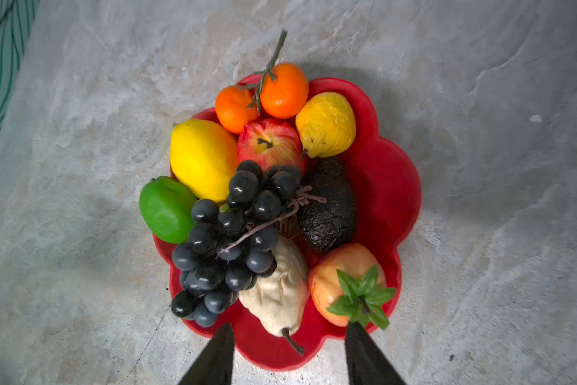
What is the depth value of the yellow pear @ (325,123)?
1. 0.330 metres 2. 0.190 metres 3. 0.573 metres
2.
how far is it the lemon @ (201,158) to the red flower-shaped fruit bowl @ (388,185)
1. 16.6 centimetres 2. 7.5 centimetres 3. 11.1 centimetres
1.
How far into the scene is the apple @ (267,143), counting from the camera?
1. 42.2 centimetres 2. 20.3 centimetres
2.
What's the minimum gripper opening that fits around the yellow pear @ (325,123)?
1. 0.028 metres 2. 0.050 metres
2.
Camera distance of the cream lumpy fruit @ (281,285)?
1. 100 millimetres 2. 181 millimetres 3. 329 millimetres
2.
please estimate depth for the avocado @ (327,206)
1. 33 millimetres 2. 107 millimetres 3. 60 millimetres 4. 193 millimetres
4.
